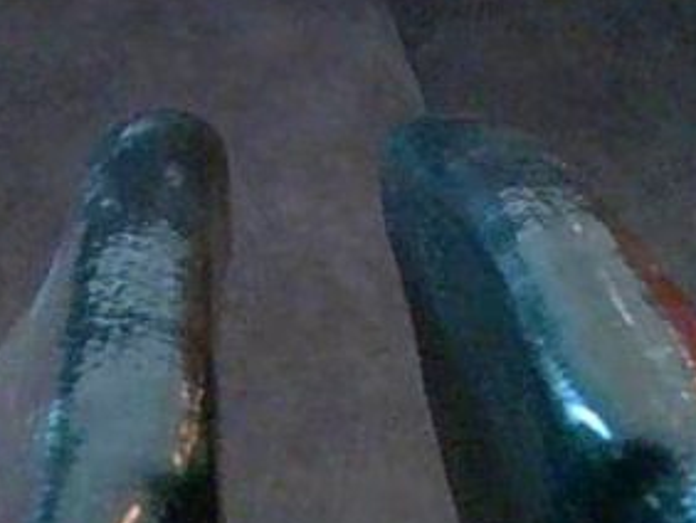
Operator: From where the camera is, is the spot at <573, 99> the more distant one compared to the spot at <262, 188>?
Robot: yes
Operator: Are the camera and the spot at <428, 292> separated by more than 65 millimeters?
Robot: yes
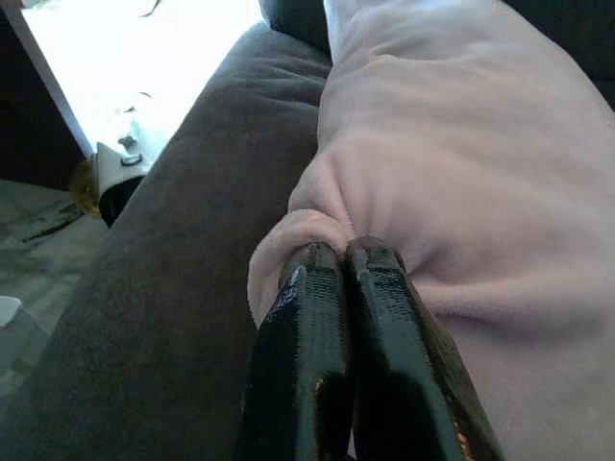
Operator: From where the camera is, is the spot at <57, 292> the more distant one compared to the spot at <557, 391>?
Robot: yes
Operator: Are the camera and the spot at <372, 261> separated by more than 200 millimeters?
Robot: no
